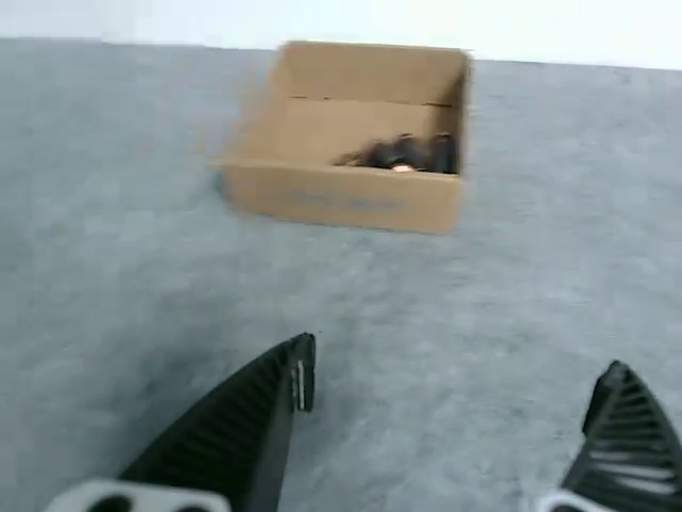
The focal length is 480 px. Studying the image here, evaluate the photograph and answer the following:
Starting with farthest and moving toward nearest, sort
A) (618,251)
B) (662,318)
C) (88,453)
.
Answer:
(618,251) > (662,318) > (88,453)

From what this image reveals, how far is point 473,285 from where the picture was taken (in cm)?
28.6

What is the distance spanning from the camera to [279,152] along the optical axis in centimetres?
37.1

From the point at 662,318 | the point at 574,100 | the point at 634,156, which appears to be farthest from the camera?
the point at 574,100

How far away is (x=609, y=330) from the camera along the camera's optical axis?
10.47 inches

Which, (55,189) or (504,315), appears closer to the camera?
(504,315)

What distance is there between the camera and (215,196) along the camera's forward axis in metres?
0.348

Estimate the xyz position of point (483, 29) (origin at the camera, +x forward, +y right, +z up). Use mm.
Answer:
(446, 121, 209)

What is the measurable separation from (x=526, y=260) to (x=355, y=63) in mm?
220

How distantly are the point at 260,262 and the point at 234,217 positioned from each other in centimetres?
4.7

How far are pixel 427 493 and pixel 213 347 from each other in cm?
13.8

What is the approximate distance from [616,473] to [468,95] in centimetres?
30.8

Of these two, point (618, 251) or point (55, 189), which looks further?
point (55, 189)

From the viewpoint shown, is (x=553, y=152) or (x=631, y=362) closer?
(x=631, y=362)

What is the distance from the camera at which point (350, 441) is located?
0.238 m

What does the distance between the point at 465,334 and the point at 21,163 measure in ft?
1.197

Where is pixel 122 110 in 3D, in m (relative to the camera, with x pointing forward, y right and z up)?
(0.419, -0.200, 0.126)

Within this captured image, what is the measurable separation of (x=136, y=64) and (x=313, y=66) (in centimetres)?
18.3

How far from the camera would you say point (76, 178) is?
0.368 metres

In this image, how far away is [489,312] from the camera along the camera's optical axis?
275 millimetres

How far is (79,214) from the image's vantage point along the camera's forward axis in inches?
13.54

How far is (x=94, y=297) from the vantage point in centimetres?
30.0

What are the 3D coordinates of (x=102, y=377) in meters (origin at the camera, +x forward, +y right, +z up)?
(0.267, -0.138, -0.067)
